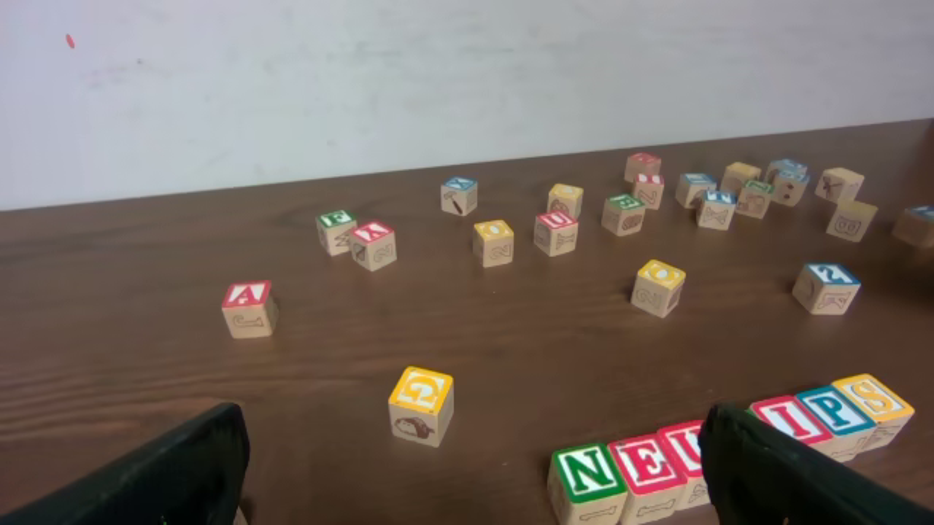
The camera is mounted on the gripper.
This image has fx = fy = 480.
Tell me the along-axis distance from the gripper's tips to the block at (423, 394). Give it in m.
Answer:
around 0.141m
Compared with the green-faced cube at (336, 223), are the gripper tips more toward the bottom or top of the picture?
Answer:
bottom
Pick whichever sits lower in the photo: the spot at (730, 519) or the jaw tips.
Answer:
the spot at (730, 519)
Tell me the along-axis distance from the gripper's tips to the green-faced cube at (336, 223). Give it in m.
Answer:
around 0.340m
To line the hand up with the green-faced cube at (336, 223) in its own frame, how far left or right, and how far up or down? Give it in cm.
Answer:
left: 12.4cm, down: 8.8cm
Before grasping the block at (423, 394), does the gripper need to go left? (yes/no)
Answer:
yes
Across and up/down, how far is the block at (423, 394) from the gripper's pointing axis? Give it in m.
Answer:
left: 0.026m, down: 0.116m
